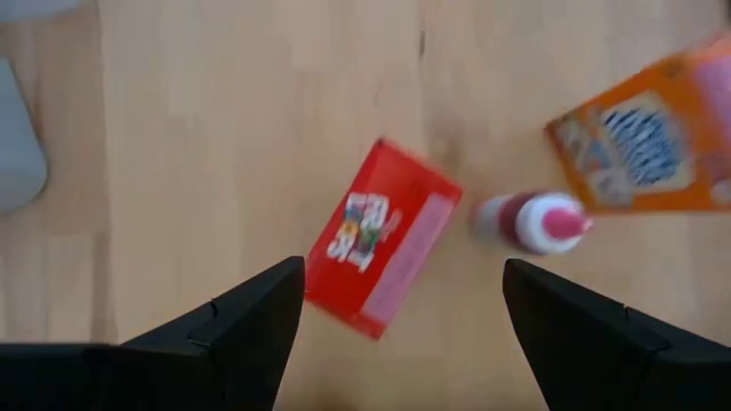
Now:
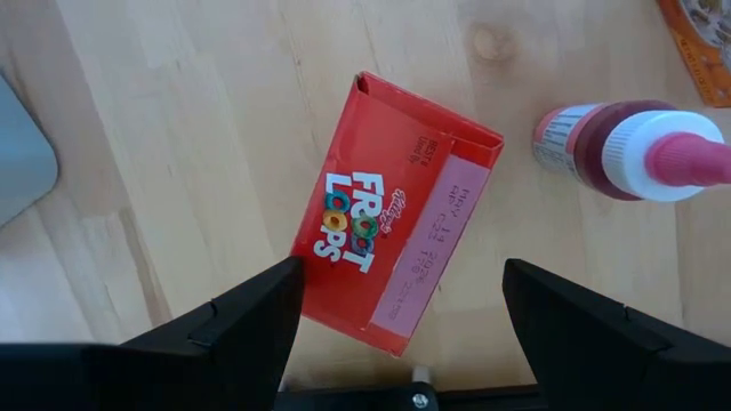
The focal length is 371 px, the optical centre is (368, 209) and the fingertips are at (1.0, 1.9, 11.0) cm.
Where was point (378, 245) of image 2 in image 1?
[376, 250]
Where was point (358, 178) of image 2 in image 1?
[370, 200]
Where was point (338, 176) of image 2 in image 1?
[357, 197]
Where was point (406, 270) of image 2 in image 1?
[390, 267]
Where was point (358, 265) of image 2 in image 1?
[356, 266]
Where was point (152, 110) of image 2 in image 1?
[160, 150]
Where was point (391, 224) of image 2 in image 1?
[387, 235]
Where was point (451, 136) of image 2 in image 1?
[435, 179]
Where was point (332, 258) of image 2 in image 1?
[339, 259]
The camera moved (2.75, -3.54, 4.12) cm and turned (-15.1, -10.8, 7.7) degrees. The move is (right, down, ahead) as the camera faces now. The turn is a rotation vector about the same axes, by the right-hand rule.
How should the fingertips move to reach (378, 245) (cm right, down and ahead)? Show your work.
Same point in image 1: (376, 250)
Lens distortion: small
Corrected for the turn = (376, 250) rotated by (15.1, 10.8, -7.7) degrees = (446, 145)
Shift in y = 145 - 245 = -100 px
Pixels from centre = 145 - 209 = -64 px
Depth = (focal length * move down - pixels from centre * move ahead) / shift = (371 * (-3.54) - (-64) * 4.12) / (-100) = (-1313.34 - (-263.68)) / (-100) = -1049.66 / (-100) = 10.5 cm
Right of the camera = (x - centre x) * depth / focal length = (378 - 368) * 10.5 / 371 = 0.3 cm
Down from the camera = (y - centre y) * depth / focal length = (245 - 209) * 10.5 / 371 = 1.0 cm
Offset = (right, down, depth) - fingertips = (0.3, 1.0, 10.5) - (1.0, 1.9, 11.0) = (-0.7, -0.9, -0.5) cm
Between the fingers? yes
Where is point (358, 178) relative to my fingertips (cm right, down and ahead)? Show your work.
Same point in image 1: (370, 200)
Lens distortion: small
Corrected for the turn = (370, 200) rotated by (15.1, 10.8, -7.7) degrees = (434, 93)
Shift in y = 93 - 178 = -85 px
Pixels from centre = 93 - 209 = -116 px
Depth = (focal length * move down - pixels from centre * move ahead) / shift = (371 * (-3.54) - (-116) * 4.12) / (-85) = (-1313.34 - (-477.92)) / (-85) = -835.42 / (-85) = 9.8 cm
Right of the camera = (x - centre x) * depth / focal length = (358 - 368) * 9.8 / 371 = -0.3 cm
Down from the camera = (y - centre y) * depth / focal length = (178 - 209) * 9.8 / 371 = -0.8 cm
Offset = (right, down, depth) - fingertips = (-0.3, -0.8, 9.8) - (1.0, 1.9, 11.0) = (-1.3, -2.7, -1.2) cm
Between the fingers? no
